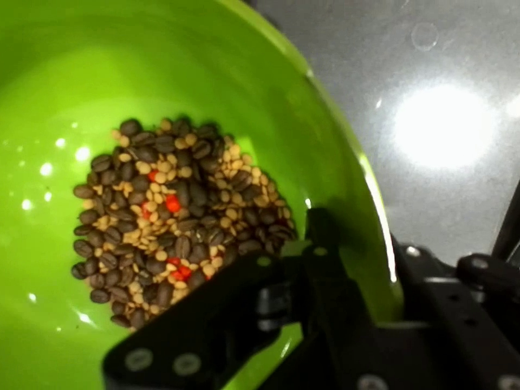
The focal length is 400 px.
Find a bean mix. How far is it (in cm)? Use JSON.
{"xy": [176, 227], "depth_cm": 19.6}
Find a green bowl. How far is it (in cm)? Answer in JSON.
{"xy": [8, 243], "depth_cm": 18.4}
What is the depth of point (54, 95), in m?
0.172
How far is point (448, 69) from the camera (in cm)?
19.2
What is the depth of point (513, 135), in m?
0.198
